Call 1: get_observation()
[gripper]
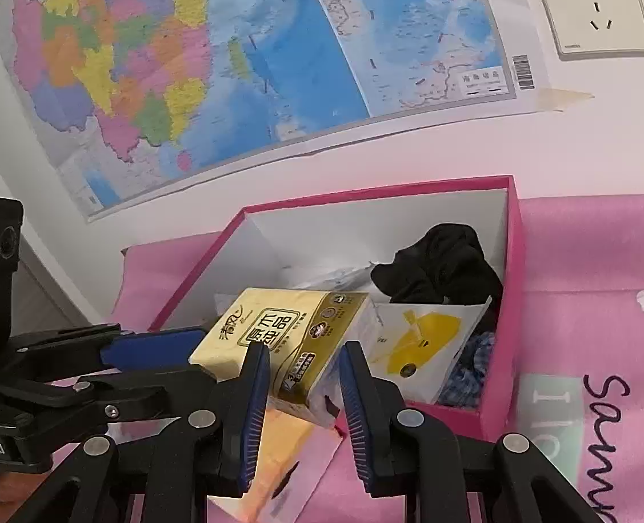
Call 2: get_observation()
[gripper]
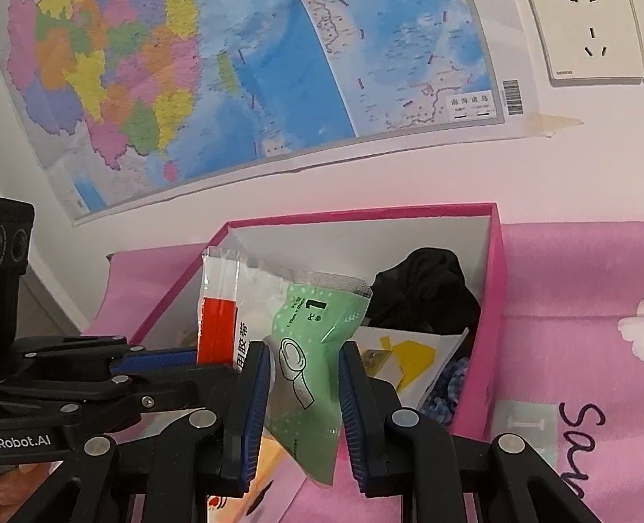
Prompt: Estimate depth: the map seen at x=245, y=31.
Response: 271 mm

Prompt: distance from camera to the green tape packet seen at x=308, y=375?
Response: 114 mm

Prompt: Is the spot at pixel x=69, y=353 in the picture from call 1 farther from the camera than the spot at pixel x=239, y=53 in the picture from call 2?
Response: no

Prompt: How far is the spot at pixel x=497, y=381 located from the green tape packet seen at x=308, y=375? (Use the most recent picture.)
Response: 189 mm

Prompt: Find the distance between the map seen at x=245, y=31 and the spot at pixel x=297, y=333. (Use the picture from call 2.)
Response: 290 mm

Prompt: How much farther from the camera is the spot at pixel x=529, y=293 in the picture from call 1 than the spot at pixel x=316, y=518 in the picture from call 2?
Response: 67 mm

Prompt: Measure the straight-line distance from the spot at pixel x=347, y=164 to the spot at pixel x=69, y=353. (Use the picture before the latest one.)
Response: 297 mm

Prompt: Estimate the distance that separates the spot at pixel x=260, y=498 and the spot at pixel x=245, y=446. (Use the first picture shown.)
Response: 138 mm

